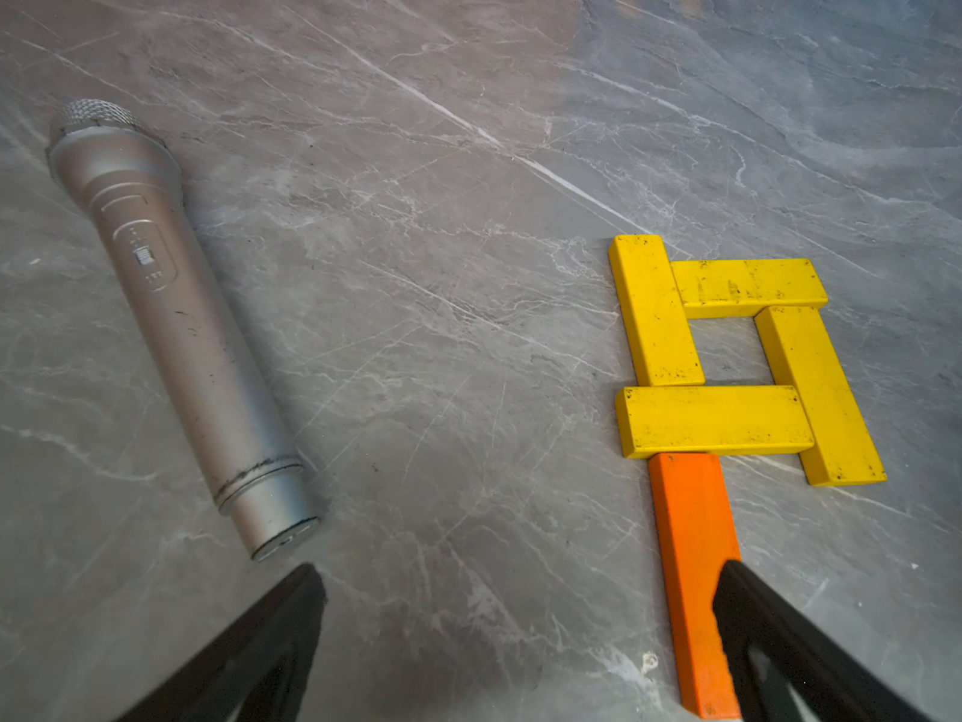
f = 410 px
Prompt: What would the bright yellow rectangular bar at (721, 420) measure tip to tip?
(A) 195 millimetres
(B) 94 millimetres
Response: B

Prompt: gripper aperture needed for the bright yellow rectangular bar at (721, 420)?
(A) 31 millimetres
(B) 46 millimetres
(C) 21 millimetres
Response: A

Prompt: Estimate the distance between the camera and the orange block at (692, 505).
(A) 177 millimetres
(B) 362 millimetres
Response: A

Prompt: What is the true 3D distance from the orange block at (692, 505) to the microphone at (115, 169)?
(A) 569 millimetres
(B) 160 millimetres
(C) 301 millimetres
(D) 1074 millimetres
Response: C

